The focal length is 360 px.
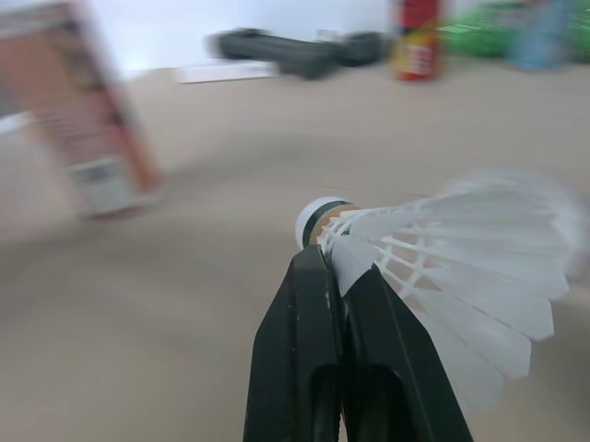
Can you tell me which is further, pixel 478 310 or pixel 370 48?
pixel 370 48

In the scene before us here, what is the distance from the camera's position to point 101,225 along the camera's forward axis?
0.883ft

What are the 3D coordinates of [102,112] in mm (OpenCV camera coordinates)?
(-136, -78, 249)

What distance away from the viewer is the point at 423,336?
6.5cm

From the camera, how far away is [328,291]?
0.07m

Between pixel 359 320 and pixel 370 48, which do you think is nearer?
pixel 359 320

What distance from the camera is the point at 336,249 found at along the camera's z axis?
8.8cm

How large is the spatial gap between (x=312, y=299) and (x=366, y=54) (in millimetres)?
540

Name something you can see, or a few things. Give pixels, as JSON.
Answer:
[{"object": "held shuttlecock", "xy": [460, 268]}]

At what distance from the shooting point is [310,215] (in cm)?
12.2

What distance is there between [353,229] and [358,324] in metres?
0.04

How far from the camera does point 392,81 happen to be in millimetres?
434

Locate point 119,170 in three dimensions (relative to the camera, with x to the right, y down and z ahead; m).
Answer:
(-0.135, -0.040, 0.270)

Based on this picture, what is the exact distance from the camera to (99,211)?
279 mm

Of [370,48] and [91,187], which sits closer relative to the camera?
[91,187]

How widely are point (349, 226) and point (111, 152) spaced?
8.94 inches

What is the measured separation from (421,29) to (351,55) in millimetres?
139

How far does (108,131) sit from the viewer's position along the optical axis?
0.26m
